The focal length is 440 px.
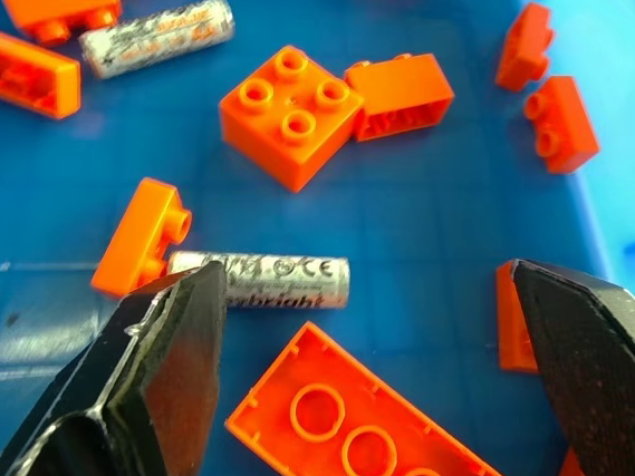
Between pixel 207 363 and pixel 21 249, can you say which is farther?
pixel 21 249

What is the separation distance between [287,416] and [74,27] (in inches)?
5.59

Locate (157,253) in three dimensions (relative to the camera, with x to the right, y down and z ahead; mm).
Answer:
(-44, 4, 120)

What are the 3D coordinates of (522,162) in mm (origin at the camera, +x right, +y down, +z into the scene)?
(70, -26, 148)

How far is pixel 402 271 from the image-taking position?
133mm

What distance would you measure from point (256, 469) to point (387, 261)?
0.067 meters

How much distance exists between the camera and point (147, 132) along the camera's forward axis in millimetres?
140

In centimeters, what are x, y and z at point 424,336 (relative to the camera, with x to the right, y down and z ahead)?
(3.1, 2.8, 12.6)

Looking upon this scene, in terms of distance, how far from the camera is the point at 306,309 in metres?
0.125

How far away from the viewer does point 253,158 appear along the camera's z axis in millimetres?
138

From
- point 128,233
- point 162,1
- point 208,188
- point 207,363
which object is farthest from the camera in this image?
point 162,1

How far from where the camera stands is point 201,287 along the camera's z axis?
0.084m

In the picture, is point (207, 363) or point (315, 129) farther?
point (315, 129)

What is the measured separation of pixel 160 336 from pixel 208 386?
0.070 ft

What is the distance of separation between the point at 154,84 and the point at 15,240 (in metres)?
0.065

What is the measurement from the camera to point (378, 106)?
13.5 cm

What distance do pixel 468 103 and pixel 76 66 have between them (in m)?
0.129

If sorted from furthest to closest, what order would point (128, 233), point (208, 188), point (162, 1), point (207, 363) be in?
point (162, 1)
point (208, 188)
point (128, 233)
point (207, 363)

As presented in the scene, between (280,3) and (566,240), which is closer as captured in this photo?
(566,240)

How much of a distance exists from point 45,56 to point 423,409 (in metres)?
0.146

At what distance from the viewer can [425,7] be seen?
170 millimetres

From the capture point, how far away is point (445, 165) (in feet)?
0.482

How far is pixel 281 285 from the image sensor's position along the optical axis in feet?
0.377
